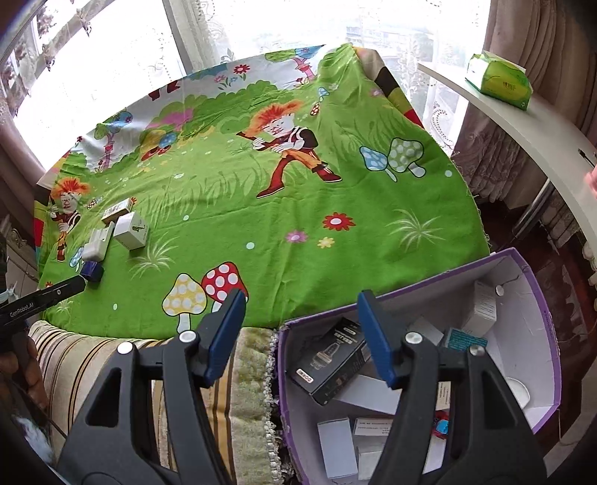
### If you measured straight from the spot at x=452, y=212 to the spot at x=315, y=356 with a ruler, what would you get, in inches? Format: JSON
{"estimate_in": 8.9}

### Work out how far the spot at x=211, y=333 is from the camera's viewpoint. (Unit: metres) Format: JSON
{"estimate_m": 0.076}

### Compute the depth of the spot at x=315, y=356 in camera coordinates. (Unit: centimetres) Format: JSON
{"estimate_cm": 18.8}

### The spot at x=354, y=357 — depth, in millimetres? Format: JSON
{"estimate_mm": 183}

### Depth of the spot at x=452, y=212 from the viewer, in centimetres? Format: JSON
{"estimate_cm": 23.8}

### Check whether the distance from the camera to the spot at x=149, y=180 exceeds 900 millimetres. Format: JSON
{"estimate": false}

